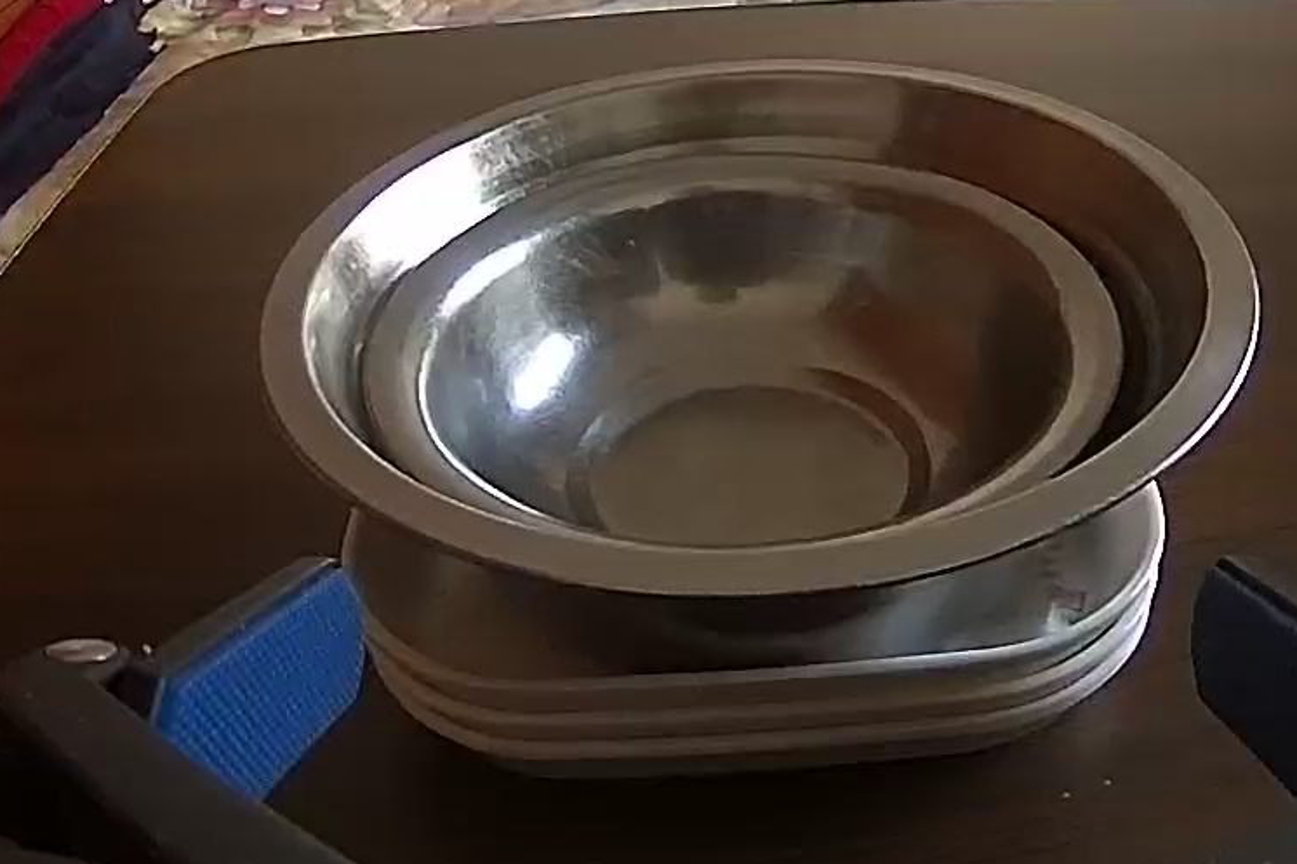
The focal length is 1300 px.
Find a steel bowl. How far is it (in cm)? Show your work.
Position in the image: (1174, 268)
Edges: (263, 330), (1254, 330)
Apparent size = 1254 - 263 = 991 px
True size: about 16.6 cm
Depth = focal length * true size / apparent size = 1300 * 16.6 / 991 = 21.8 cm
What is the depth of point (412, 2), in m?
1.427
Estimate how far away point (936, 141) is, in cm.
29.0
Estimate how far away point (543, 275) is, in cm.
25.9
